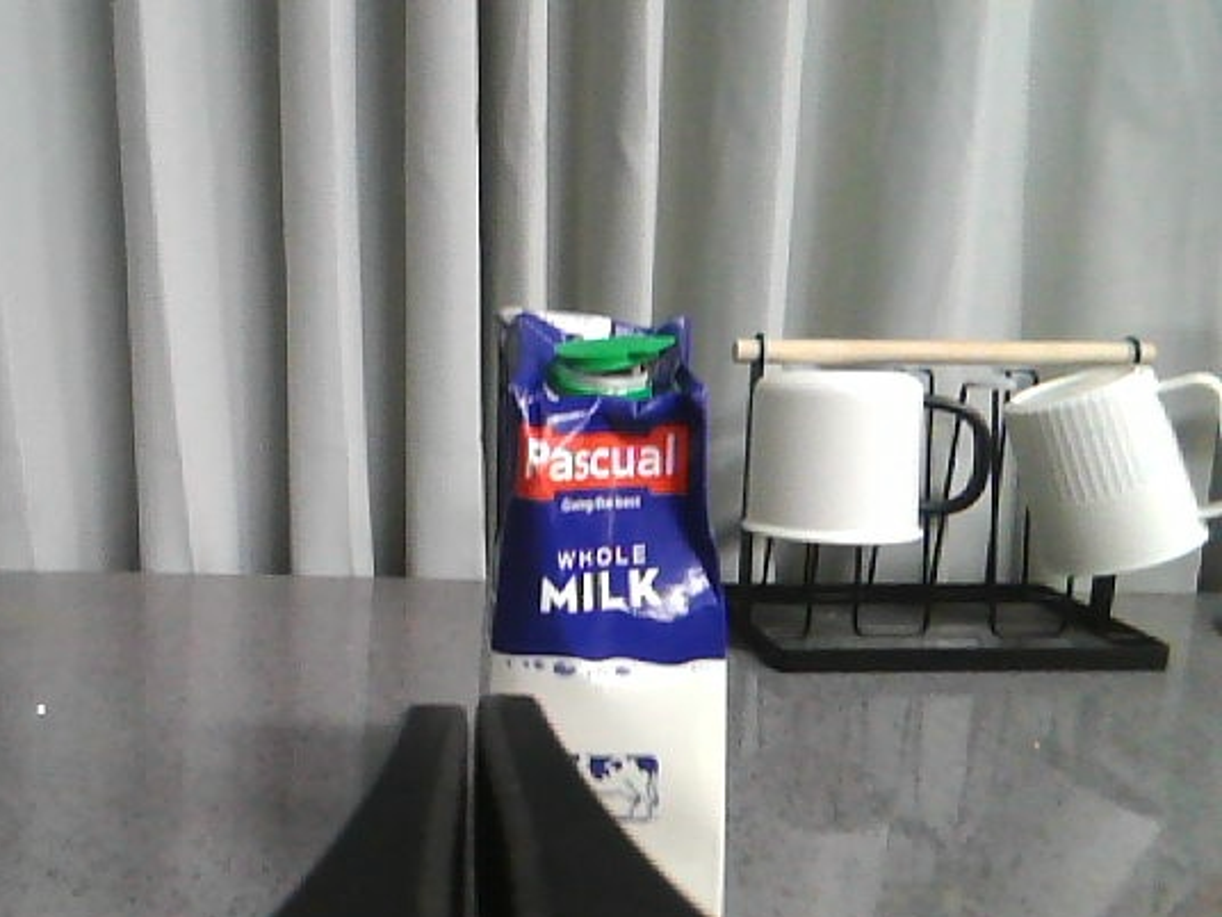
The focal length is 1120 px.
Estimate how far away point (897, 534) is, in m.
0.598
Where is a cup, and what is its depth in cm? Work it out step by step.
Pixel: (1097, 455)
Opposite edges: (1113, 368), (1113, 573)
Size in the image = 573 - 368 = 205 px
Actual size: about 11.2 cm
Distance from the camera = focal length * actual size / size in the image = 1120 * 11.2 / 205 = 61.2 cm
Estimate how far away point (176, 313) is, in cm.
76.5
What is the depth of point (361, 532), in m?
0.805
